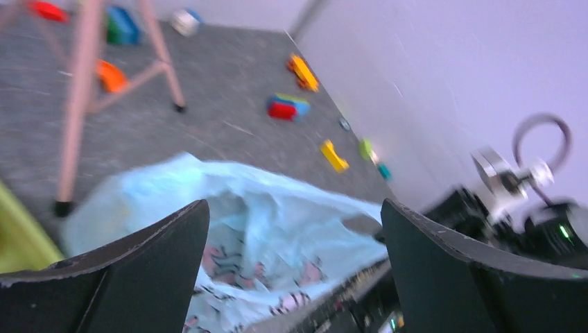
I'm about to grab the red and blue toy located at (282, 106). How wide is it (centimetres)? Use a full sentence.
Measured across, the red and blue toy located at (282, 106) comes to 5.7 cm.
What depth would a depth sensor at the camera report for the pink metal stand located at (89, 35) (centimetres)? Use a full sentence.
The range from the camera to the pink metal stand located at (89, 35) is 29.6 cm.
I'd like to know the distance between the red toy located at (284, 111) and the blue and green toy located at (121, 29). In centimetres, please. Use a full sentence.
The red toy located at (284, 111) and the blue and green toy located at (121, 29) are 36.3 cm apart.
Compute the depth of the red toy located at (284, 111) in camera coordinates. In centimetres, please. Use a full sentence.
From the viewpoint of this photo, the red toy located at (284, 111) is 72.1 cm away.
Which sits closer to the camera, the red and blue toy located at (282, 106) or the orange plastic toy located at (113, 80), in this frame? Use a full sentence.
Weighing the red and blue toy located at (282, 106) against the orange plastic toy located at (113, 80) for camera distance, the nearer is the orange plastic toy.
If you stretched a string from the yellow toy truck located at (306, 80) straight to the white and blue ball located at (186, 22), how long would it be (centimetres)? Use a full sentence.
The yellow toy truck located at (306, 80) and the white and blue ball located at (186, 22) sit about 33.2 cm from each other.
